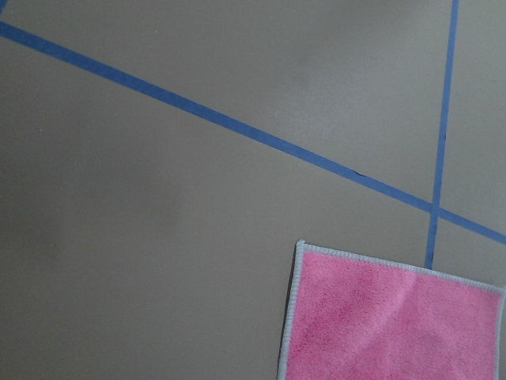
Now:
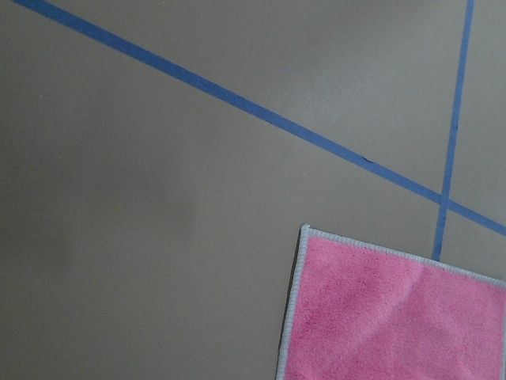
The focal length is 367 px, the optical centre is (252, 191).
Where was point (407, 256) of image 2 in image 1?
[400, 265]
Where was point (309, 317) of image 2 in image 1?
[306, 330]
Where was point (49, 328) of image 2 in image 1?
[55, 354]
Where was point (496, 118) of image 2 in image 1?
[484, 125]
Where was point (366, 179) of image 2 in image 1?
[358, 192]
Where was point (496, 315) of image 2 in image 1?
[489, 319]
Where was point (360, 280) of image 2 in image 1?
[355, 292]
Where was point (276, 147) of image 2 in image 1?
[269, 166]
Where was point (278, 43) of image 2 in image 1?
[268, 64]
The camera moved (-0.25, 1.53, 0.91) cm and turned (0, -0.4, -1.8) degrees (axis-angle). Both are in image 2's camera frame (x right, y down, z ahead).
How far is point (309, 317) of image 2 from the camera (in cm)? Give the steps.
In image 1: (306, 330)
Lens distortion: small
Without the rotation = (306, 330) rotated by (0, 0.4, 1.8) degrees = (304, 332)
Shift in y = 332 - 317 = 15 px
Pixels from centre = 332 - 191 = 141 px
Depth = (focal length * move down - pixels from centre * move ahead) / shift = (367 * 1.53 - 141 * 0.91) / 15 = (561.51 - 128.31) / 15 = 433.2 / 15 = 28.9 cm
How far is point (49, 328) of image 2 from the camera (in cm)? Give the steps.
In image 1: (55, 354)
Lens distortion: small
Without the rotation = (55, 354) rotated by (0, 0.4, 1.8) degrees = (53, 347)
Shift in y = 347 - 328 = 19 px
Pixels from centre = 347 - 191 = 156 px
Depth = (focal length * move down - pixels from centre * move ahead) / shift = (367 * 1.53 - 156 * 0.91) / 19 = (561.51 - 141.96) / 19 = 419.55 / 19 = 22.1 cm
